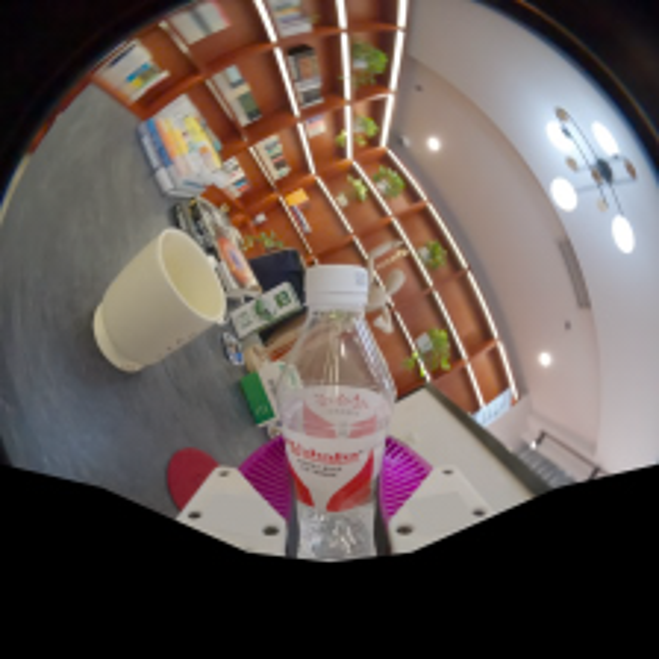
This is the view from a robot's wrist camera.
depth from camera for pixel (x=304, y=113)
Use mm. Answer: 1423 millimetres
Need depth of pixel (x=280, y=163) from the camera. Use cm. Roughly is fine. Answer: 203 centimetres
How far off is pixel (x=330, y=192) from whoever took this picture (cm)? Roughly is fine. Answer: 237 centimetres
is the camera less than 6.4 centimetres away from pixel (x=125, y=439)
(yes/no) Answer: No
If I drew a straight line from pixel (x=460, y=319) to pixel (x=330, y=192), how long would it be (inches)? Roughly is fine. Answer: 73 inches
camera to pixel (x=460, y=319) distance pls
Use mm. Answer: 2395 millimetres
